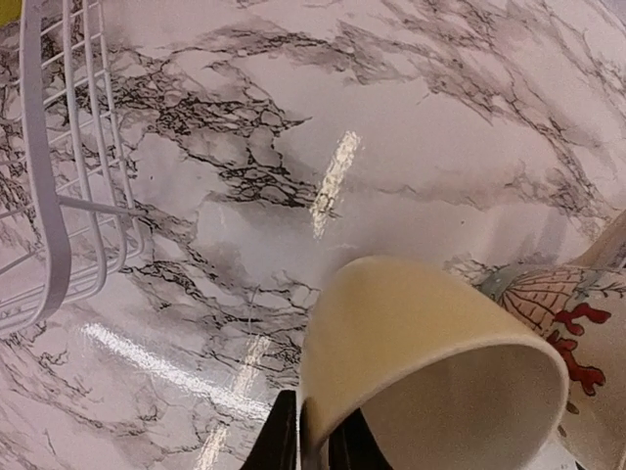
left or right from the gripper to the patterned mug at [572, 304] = Right
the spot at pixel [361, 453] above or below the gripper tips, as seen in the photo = Below
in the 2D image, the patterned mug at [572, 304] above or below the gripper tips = Above
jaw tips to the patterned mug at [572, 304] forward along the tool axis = 2 cm
